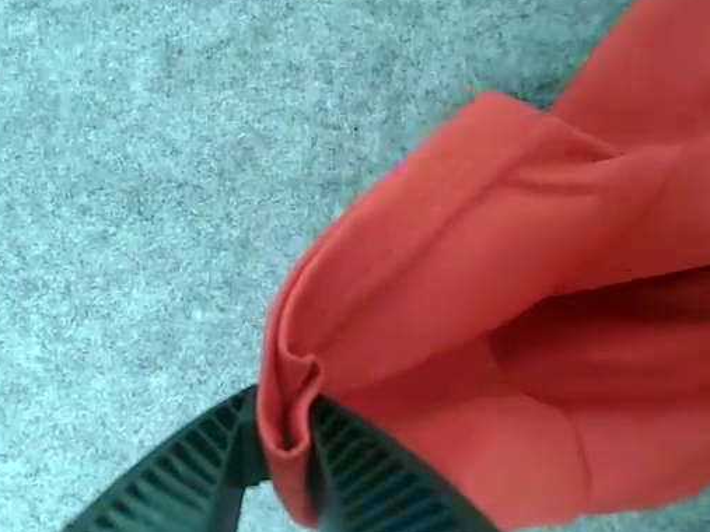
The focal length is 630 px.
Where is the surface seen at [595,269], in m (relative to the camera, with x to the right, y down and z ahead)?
(0.060, 0.001, 0.162)

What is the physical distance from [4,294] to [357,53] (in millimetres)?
149

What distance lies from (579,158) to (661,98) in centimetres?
3.0

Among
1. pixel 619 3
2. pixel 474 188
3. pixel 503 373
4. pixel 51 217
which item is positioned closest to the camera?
pixel 474 188

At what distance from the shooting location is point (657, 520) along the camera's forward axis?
198 millimetres

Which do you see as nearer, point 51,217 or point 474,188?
point 474,188

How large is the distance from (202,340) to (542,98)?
133 mm

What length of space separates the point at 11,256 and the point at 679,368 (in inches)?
8.37

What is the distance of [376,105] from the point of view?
0.204 metres

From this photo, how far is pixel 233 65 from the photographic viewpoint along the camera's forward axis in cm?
20.8

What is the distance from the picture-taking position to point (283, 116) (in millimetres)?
207

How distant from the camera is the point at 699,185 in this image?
158 mm

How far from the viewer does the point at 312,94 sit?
0.675 ft

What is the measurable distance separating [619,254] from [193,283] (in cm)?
13.0

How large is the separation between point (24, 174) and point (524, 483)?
19.0cm

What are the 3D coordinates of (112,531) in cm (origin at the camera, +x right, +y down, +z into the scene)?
(-3.4, 3.8, 8.6)

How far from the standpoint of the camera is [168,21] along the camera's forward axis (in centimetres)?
21.1

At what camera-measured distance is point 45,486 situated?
0.220 meters

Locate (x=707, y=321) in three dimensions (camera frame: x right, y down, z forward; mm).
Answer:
(88, 14, 164)

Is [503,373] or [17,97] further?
[17,97]

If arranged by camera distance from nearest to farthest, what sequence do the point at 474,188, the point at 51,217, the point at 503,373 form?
1. the point at 474,188
2. the point at 503,373
3. the point at 51,217

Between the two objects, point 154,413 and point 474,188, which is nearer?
point 474,188

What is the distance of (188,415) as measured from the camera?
0.698ft
